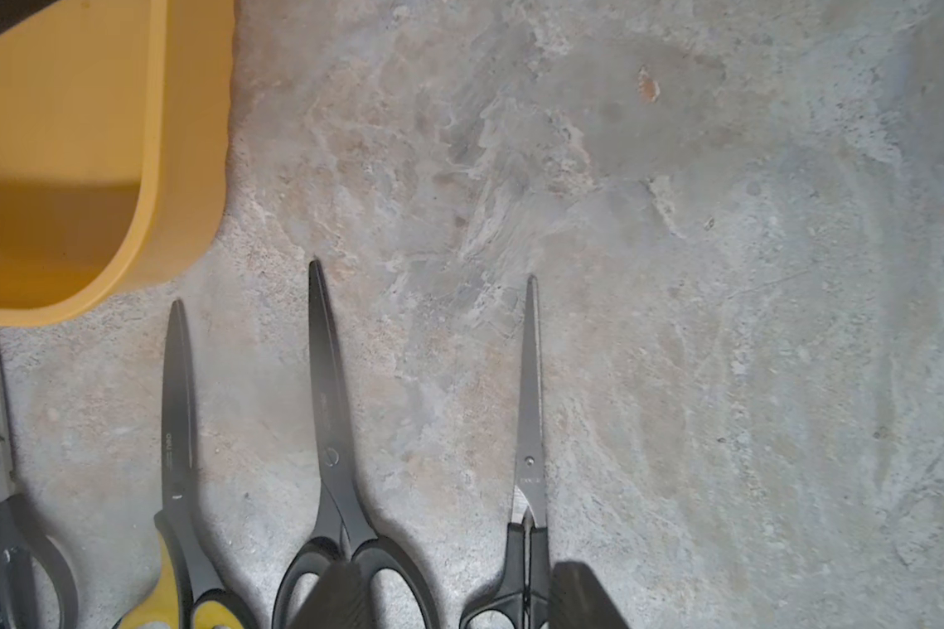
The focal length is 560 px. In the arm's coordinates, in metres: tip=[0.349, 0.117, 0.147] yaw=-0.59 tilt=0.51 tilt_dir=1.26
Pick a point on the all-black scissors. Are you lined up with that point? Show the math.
All-black scissors: pixel (342, 538)
Going straight down, the gripper lands at: (507, 410)
Error right in the image ≈ -0.068 m
Error up in the image ≈ -0.053 m
Image right, in the arm's axes = (cos(yaw), sin(yaw)) = (cos(-0.59), sin(-0.59)) = (0.831, -0.556)
Image up, in the arm's axes = (-sin(yaw), cos(yaw)) = (0.556, 0.831)
Move = error right · image right + error up · image up = -0.068 · (0.831, -0.556) + (-0.053) · (0.556, 0.831) = (-0.086, -0.006) m
Goal = tip + move = (0.349, 0.117) + (-0.086, -0.006) = (0.263, 0.111) m
Length of the move = √((-0.086)² + (-0.006)²) = 0.086 m
Lined up (within 0.02 m)? 0.086 ≥ 0.02, so no
